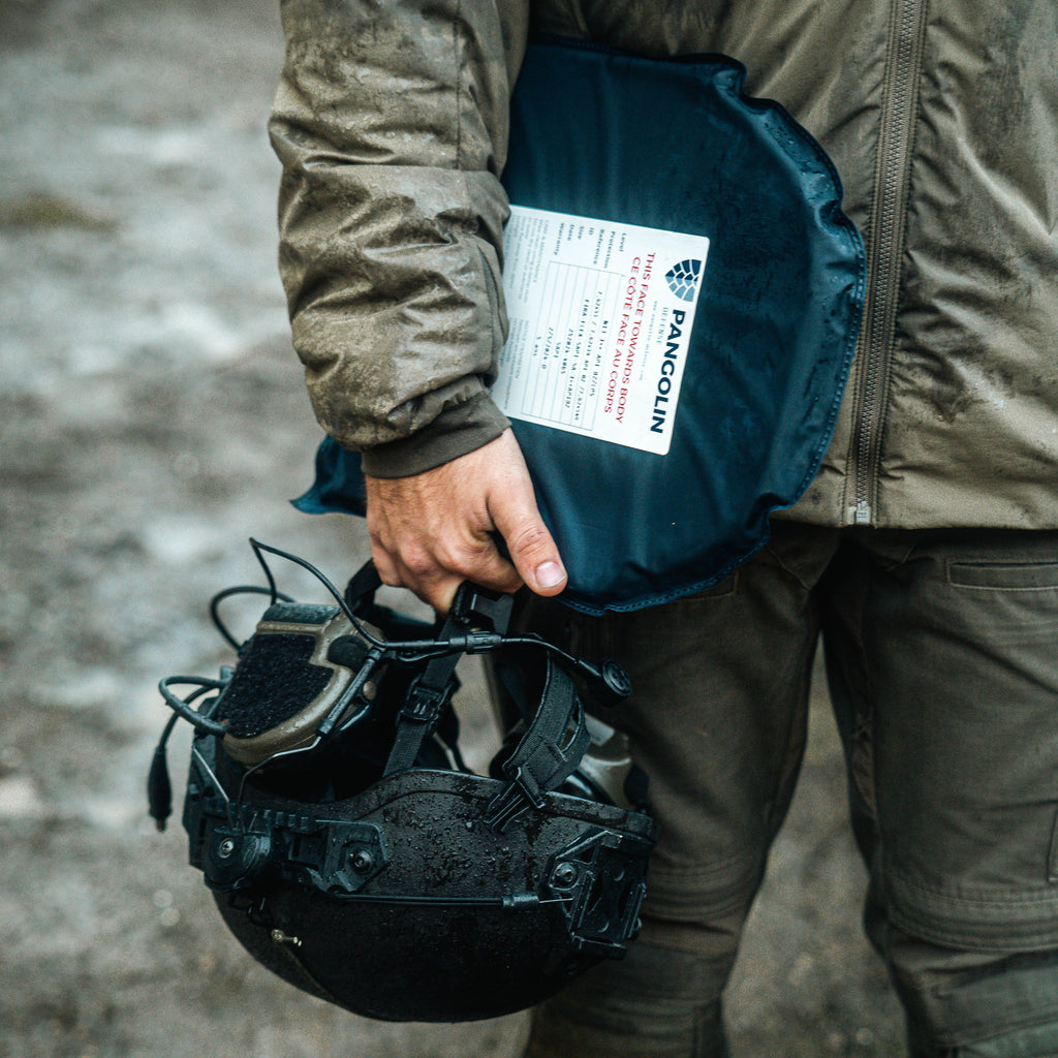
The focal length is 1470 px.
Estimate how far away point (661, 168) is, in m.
0.866
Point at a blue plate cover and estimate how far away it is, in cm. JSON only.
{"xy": [736, 334], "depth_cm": 85.6}
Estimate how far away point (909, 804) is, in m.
0.962
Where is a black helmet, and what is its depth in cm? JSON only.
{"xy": [407, 812], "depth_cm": 82.9}
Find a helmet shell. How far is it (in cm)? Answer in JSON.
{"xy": [419, 888], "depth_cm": 83.3}
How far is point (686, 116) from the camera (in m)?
0.852
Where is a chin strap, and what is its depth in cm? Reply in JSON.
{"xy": [443, 671], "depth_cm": 86.3}
